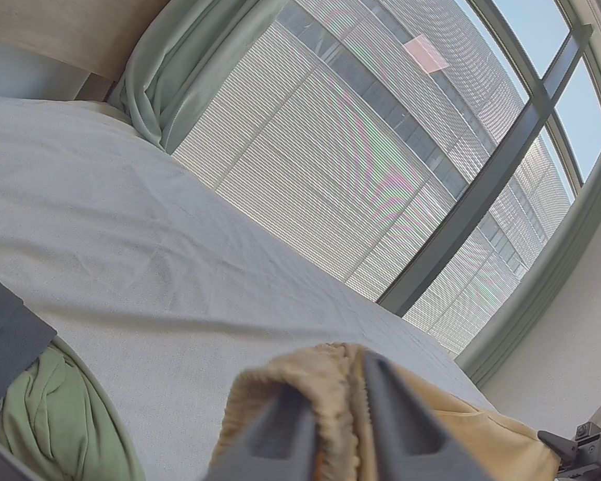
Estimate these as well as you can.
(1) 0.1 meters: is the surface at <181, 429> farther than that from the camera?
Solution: Yes.
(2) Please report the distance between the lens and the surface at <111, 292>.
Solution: About 0.294 meters.
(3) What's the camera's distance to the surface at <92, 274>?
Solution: The camera is 0.290 meters from the surface at <92, 274>.
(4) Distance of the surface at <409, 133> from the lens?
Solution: Approximately 1.159 meters.
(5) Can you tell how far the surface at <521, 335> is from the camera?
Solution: Close to 1.515 meters.
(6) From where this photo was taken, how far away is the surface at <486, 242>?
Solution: The depth is 1.375 meters.
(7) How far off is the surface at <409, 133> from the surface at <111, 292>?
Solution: I get 1.281 meters.
